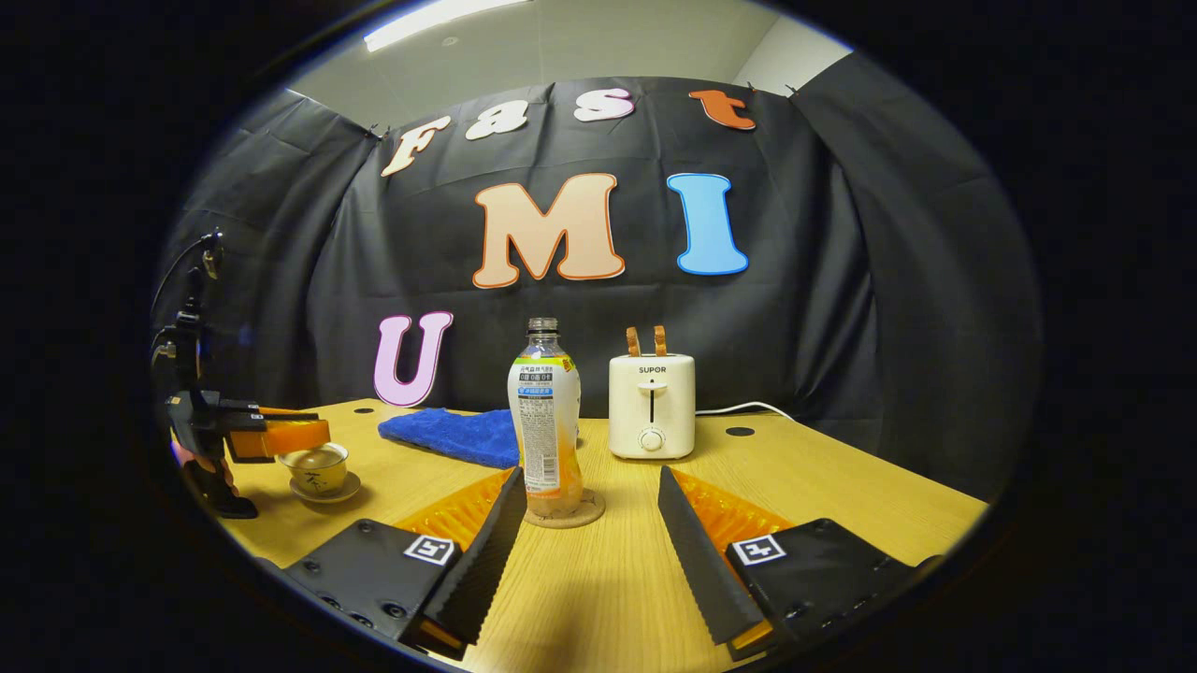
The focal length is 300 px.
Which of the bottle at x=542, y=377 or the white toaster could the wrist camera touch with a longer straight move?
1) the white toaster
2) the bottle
1
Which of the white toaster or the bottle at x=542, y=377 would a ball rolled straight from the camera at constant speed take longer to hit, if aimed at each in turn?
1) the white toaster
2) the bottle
1
